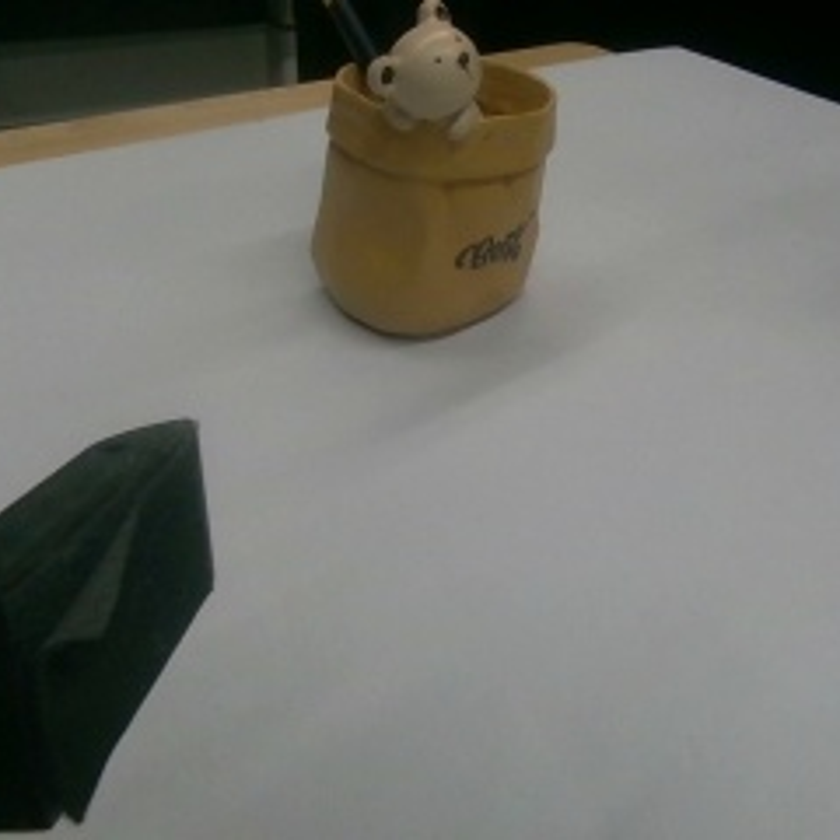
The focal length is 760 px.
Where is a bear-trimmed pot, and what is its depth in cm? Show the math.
Position in the image: (428, 201)
Edge pixels: (323, 182), (538, 210)
Apparent size = sqrt((538 - 323)^2 + (210 - 182)^2) = 217 px
Real size: about 7.5 cm
Distance = focal length * real size / apparent size = 760 * 7.5 / 217 = 26.3 cm
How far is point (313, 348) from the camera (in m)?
0.266
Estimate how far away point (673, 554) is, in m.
0.209
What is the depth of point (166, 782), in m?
0.149
